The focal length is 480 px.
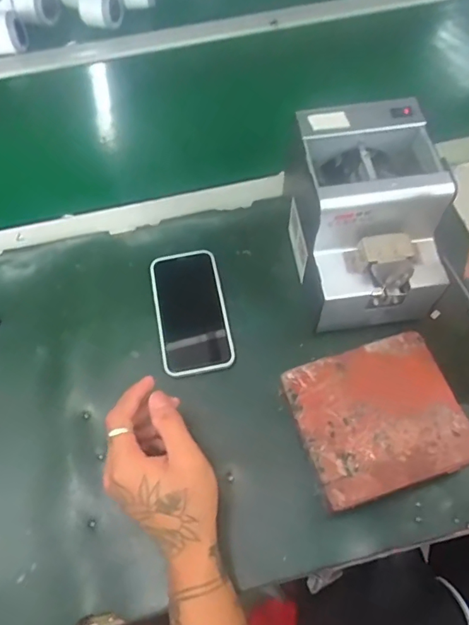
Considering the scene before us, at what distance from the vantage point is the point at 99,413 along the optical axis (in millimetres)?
490

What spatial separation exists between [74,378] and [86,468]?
0.095 meters

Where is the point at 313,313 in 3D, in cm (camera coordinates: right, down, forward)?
(8.7, 0.1, 53.6)

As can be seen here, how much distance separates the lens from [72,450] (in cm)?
47.1

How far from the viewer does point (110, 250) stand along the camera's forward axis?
0.561m

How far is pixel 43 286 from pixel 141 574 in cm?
31.9

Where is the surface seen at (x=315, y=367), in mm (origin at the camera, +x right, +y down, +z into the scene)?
(77, 52, 460)

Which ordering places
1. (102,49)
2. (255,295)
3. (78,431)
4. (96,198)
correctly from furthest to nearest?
1. (96,198)
2. (102,49)
3. (255,295)
4. (78,431)

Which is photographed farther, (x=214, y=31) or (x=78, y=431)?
(x=214, y=31)

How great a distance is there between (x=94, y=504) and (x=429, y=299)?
1.236ft

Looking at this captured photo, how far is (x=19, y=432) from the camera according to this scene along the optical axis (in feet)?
1.586

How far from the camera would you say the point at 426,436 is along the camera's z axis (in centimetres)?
42.9

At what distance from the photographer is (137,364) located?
20.07 inches

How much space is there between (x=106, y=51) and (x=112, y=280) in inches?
17.59

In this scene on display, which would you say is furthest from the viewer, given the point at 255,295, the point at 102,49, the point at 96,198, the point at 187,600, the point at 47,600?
the point at 96,198

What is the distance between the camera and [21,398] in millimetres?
500

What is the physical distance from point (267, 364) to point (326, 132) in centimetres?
23.6

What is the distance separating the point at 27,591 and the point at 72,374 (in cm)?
19.9

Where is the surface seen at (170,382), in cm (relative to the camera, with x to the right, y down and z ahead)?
(-6.6, 7.1, 49.3)

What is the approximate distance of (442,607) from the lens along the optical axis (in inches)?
20.55

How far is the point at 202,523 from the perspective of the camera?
382mm

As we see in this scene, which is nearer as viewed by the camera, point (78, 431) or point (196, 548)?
point (196, 548)

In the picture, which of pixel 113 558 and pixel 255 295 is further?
pixel 255 295
